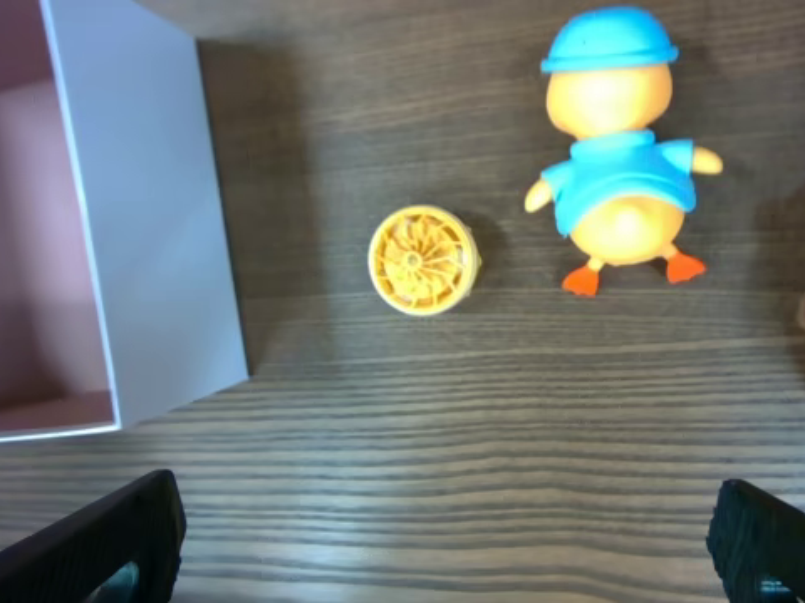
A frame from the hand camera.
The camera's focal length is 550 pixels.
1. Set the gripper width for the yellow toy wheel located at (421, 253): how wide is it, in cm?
About 5.2 centimetres.
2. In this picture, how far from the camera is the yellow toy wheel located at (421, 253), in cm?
Roughly 25.3 centimetres.
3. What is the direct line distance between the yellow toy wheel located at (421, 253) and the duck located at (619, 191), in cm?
My estimate is 9.3 centimetres.
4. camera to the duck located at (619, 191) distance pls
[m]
It's 0.208 metres away.
